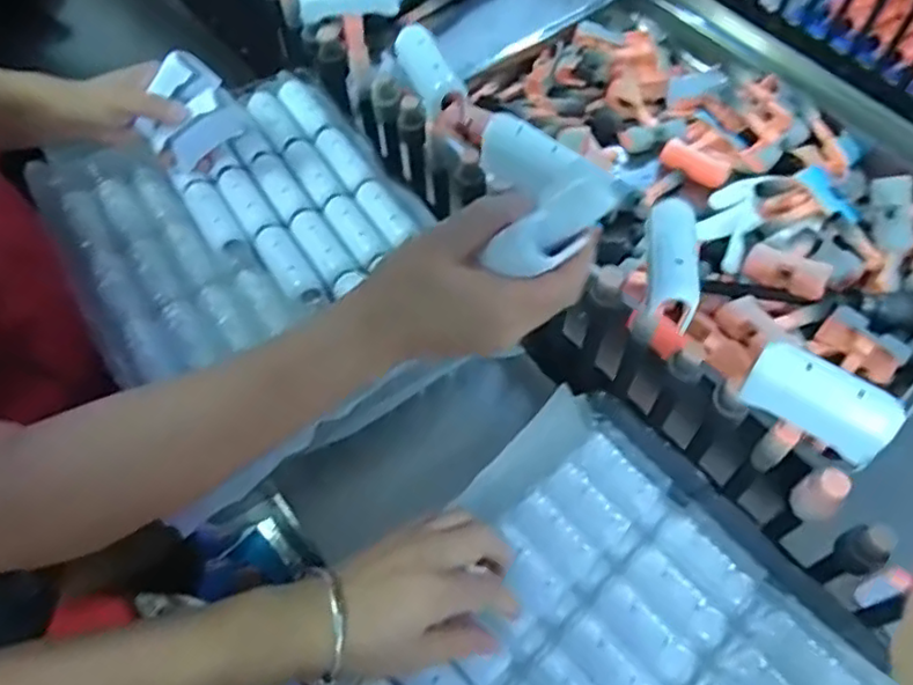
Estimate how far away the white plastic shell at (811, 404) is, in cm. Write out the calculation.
Endpoints: (752, 365), (890, 442)
Real span ~ 8.5 cm
Apparent span = sqrt((890 - 752)**2 + (442 - 365)**2) = 158 px
Focal length ~ 710 px
Depth = focal length * real span / apparent span = 710 * 8.5 / 158 = 38.2 cm
